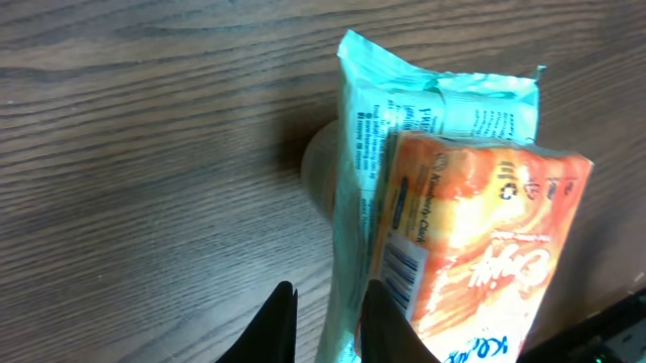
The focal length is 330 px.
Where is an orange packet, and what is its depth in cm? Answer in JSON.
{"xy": [480, 200], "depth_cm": 8.1}
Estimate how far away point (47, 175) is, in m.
0.161
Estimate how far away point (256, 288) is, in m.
0.218
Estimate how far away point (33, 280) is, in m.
0.173
